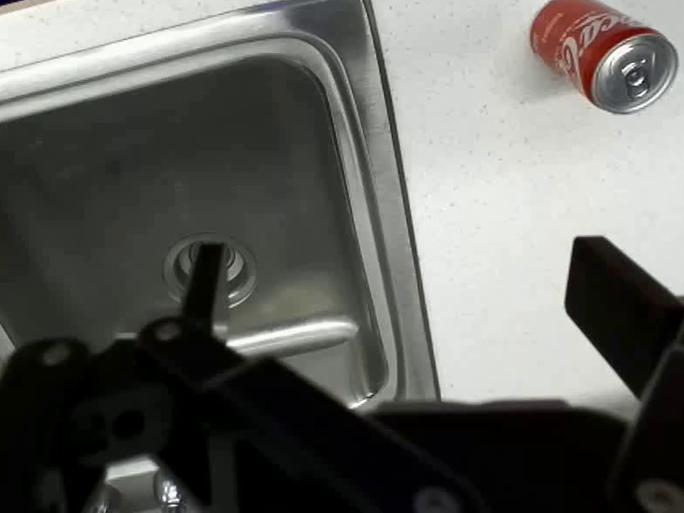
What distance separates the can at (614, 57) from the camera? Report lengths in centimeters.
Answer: Close to 40.6 centimeters.
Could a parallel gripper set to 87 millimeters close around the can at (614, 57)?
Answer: yes
